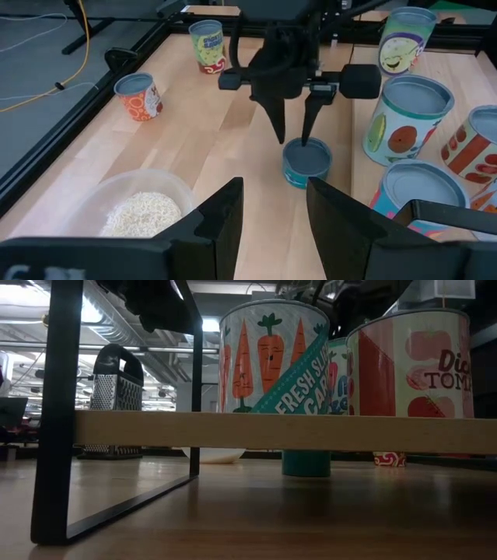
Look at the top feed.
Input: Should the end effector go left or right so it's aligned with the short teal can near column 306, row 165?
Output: That's right.
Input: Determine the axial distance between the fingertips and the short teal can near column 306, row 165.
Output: Estimated 20.2 centimetres.
